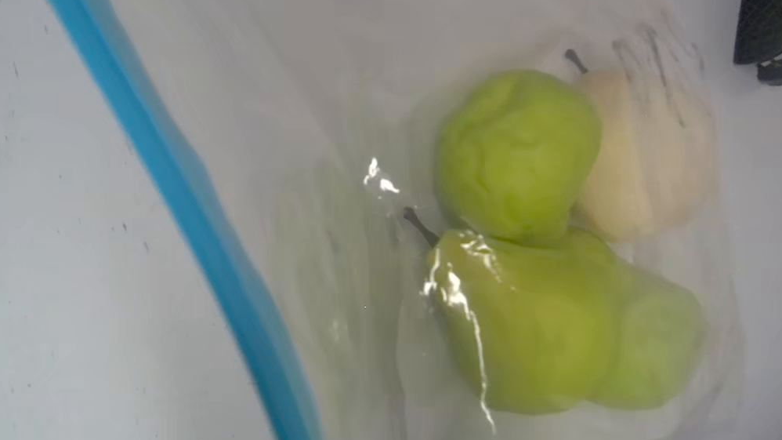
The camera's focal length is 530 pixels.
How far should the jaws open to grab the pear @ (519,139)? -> Just about 7 cm.
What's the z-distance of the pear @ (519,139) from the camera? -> Maybe 22 cm.
